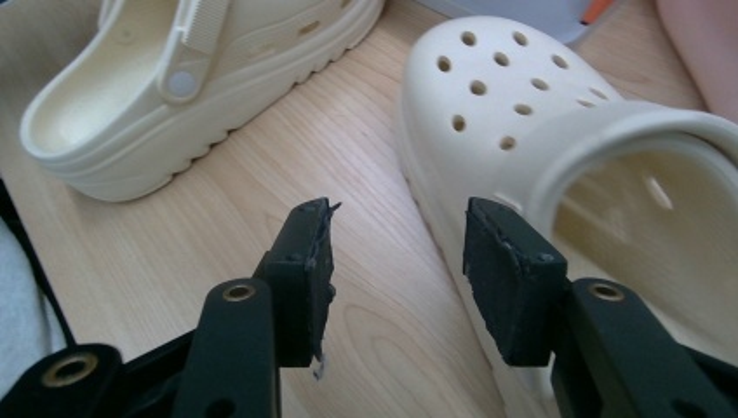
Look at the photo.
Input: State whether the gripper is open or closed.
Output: Open
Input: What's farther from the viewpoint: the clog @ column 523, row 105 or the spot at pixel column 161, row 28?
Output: spot at pixel column 161, row 28
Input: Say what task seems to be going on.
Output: Handling a pair of shoes
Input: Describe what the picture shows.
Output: A black two-fingered gripper reaches over a light wood-grain surface with two cream-coloured clogs on it, one at the upper left and one at the right.
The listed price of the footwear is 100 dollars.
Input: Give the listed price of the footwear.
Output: 100 dollars
